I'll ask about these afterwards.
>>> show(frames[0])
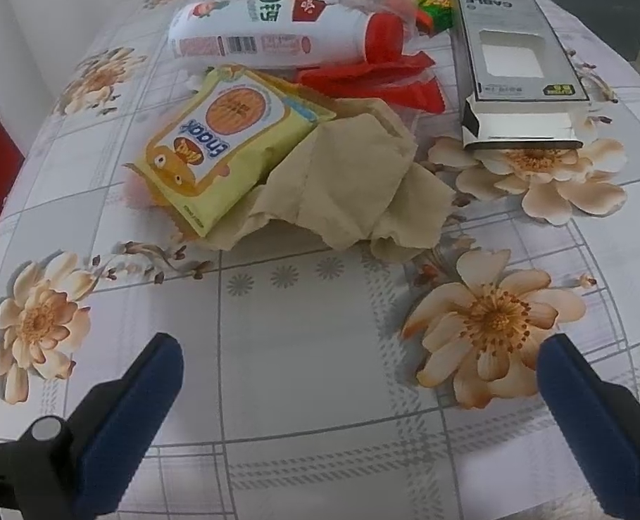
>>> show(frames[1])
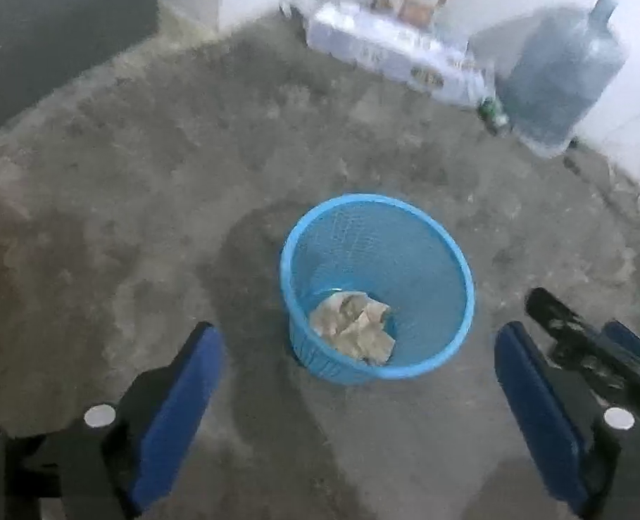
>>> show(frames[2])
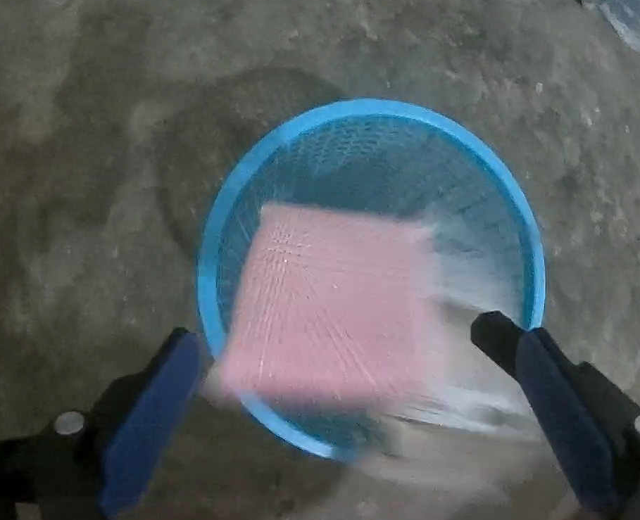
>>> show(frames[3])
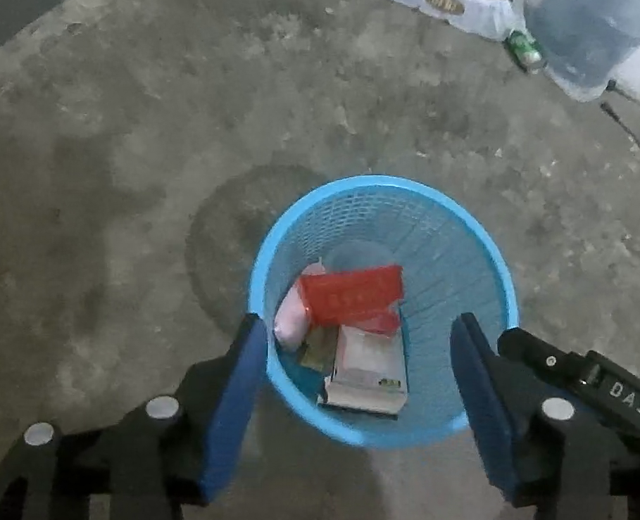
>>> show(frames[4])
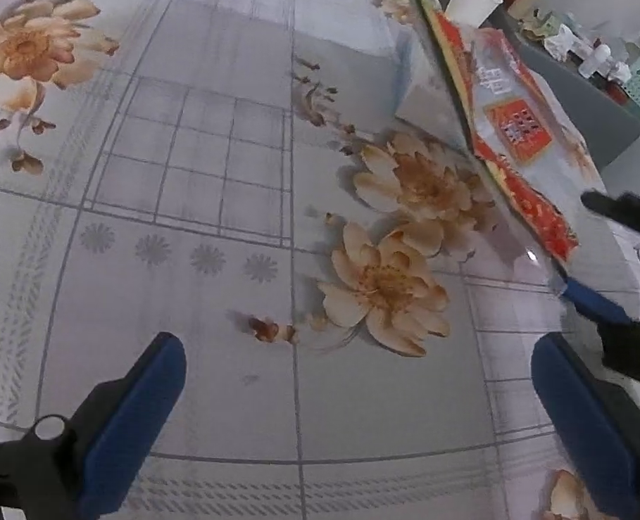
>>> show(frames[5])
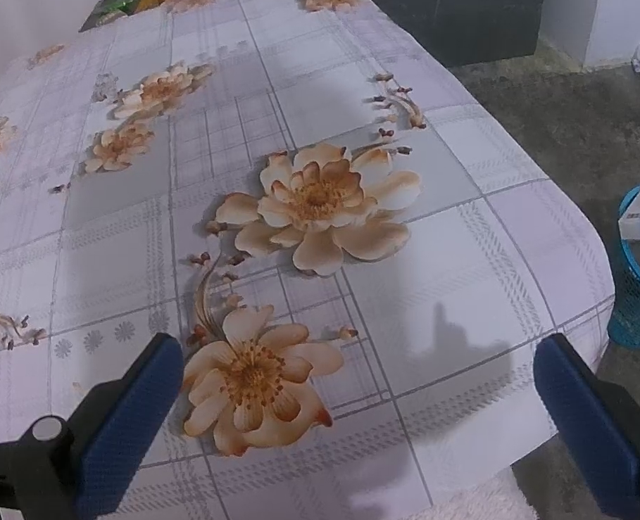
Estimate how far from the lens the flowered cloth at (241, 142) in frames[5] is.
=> Somewhere near 33 cm.
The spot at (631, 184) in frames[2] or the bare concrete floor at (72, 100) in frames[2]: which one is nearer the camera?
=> The bare concrete floor at (72, 100) in frames[2].
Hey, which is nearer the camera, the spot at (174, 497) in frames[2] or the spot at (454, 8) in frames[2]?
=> That's the spot at (174, 497) in frames[2].
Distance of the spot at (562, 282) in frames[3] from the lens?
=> It's about 66 cm away.
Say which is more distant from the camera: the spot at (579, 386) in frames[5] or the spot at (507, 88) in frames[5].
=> The spot at (507, 88) in frames[5] sits farther back.
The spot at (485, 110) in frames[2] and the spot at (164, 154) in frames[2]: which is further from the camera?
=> The spot at (485, 110) in frames[2].
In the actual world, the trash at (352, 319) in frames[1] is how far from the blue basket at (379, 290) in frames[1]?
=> Estimated: 7 cm.
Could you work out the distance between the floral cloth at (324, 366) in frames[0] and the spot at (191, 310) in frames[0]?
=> They're about 8 cm apart.
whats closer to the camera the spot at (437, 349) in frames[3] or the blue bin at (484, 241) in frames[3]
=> the blue bin at (484, 241) in frames[3]
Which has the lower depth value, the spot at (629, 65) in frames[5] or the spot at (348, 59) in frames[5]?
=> The spot at (348, 59) in frames[5], by the look of it.
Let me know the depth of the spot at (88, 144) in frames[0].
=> Maybe 35 cm.
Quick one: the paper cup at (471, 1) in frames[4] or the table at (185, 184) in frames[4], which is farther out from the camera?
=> The farther one is the paper cup.
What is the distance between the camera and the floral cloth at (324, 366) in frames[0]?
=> I'd estimate 20 cm.
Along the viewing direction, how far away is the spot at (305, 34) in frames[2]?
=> About 41 cm from the camera.
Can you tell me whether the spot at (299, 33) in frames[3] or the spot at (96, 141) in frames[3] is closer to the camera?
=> Going with the spot at (96, 141) in frames[3].
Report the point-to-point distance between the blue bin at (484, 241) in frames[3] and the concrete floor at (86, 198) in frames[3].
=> The distance is about 51 cm.
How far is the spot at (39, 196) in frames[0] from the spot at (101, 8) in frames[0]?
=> Estimated: 88 cm.
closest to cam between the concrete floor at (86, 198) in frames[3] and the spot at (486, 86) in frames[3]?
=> The concrete floor at (86, 198) in frames[3], I think.
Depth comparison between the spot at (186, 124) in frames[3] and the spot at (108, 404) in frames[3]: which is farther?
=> The farther one is the spot at (186, 124) in frames[3].
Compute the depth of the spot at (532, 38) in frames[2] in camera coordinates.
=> Around 49 cm.
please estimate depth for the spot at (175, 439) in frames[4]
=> Roughly 14 cm.
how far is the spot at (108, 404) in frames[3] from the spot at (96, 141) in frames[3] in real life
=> Best guess: 37 cm.
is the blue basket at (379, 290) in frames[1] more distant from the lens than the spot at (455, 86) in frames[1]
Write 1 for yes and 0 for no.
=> 0
